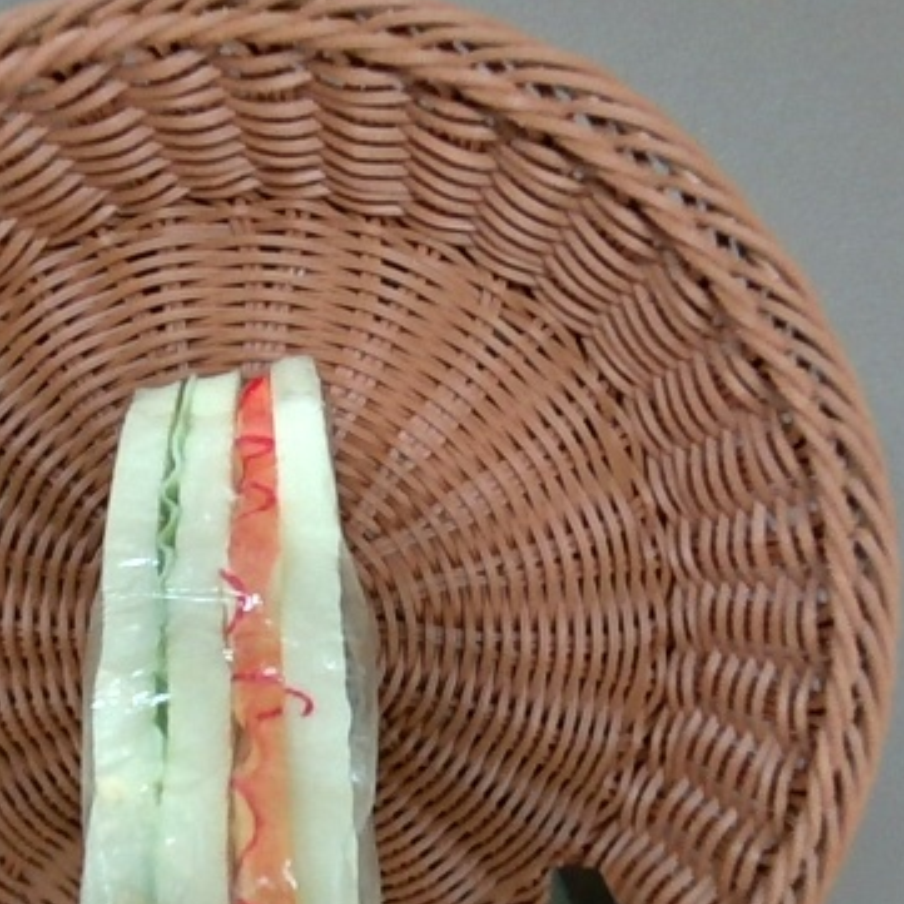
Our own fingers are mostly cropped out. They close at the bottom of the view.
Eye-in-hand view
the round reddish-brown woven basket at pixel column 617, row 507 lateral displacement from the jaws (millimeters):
85 right
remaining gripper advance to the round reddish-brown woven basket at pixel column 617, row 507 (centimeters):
10.0
